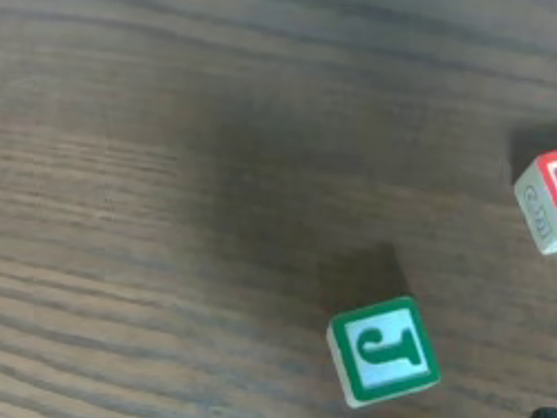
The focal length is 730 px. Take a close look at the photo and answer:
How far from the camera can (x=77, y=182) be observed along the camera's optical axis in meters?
0.306

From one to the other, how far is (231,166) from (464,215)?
95 millimetres

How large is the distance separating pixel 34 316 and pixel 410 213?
0.157 meters

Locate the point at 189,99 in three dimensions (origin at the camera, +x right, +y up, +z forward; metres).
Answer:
(-0.040, 0.048, 0.317)

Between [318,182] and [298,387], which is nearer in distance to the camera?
[298,387]

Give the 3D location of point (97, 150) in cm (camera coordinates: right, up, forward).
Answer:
(-8.0, 2.5, 31.0)

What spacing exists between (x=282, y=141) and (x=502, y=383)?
0.411 ft

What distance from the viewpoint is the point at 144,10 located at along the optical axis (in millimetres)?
332

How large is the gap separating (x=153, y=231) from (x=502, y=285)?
5.42 inches

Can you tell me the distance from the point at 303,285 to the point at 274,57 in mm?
103

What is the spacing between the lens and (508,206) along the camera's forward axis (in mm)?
300

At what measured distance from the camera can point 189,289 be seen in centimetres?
29.1

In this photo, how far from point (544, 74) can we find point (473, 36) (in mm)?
33

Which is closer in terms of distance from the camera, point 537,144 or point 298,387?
point 298,387

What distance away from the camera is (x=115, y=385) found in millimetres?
279

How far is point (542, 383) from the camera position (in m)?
0.279

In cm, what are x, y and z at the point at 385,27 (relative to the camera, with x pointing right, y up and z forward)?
(4.6, 7.9, 32.6)

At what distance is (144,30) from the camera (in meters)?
0.328

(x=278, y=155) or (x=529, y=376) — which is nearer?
(x=529, y=376)

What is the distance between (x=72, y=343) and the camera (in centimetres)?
28.4

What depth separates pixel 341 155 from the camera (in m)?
0.308
